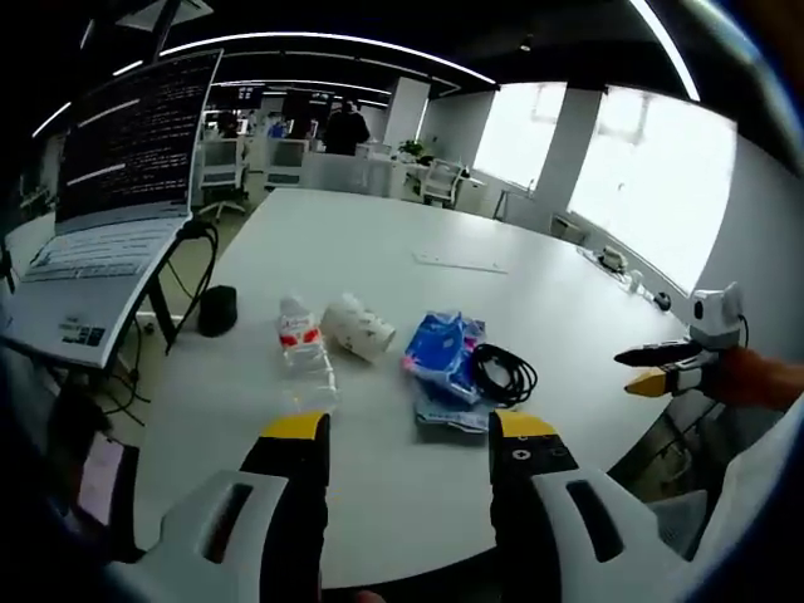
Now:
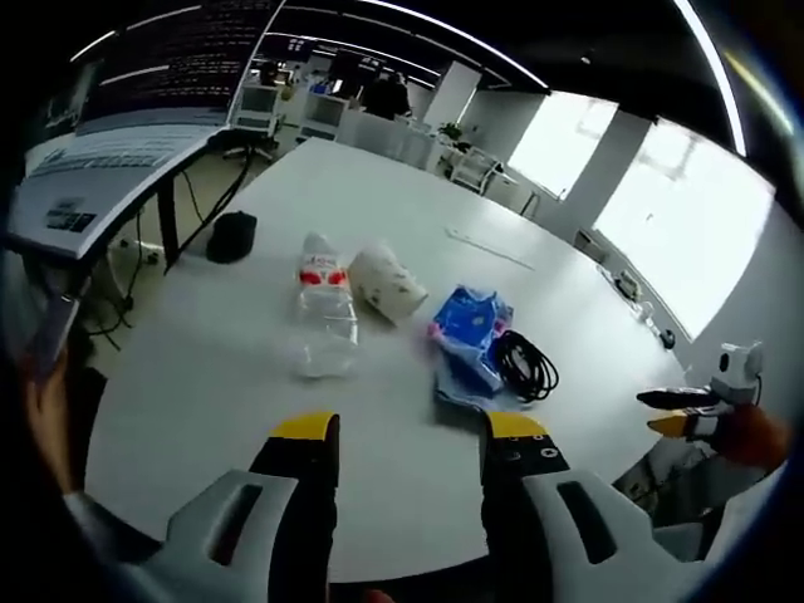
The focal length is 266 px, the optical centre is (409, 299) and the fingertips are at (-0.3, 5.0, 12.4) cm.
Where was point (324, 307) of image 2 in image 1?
[305, 362]
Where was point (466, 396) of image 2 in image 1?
[444, 414]
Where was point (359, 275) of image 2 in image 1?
[331, 328]
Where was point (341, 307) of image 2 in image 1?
[318, 359]
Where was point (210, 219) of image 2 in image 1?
[195, 302]
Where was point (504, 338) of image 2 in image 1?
[477, 352]
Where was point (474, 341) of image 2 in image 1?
[443, 364]
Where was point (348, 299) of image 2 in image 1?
[323, 352]
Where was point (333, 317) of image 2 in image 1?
[312, 371]
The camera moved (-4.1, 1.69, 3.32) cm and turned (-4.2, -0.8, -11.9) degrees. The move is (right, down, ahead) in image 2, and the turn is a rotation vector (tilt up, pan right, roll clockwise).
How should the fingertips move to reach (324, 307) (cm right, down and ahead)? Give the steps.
In image 1: (305, 362)
Lens distortion: too large to triangulate
Depth by eye ≈ 23.2 cm
Right of the camera ≈ -7.7 cm
Down from the camera ≈ 0.7 cm
From the fingertips = (right, down, depth) − fingertips = (-7.7, 0.7, 23.2) − (-0.3, 5.0, 12.4) = (-7.4, -4.3, 10.8) cm
Would the fingertips close on that exact spot? no
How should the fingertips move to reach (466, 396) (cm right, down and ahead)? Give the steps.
In image 1: (444, 414)
Lens distortion: too large to triangulate
Depth by eye ≈ 25.4 cm
Right of the camera ≈ 5.8 cm
Down from the camera ≈ 9.9 cm
From the fingertips = (right, down, depth) − fingertips = (5.8, 9.9, 25.4) − (-0.3, 5.0, 12.4) = (6.1, 4.9, 13.0) cm
Would the fingertips close on that exact spot? no
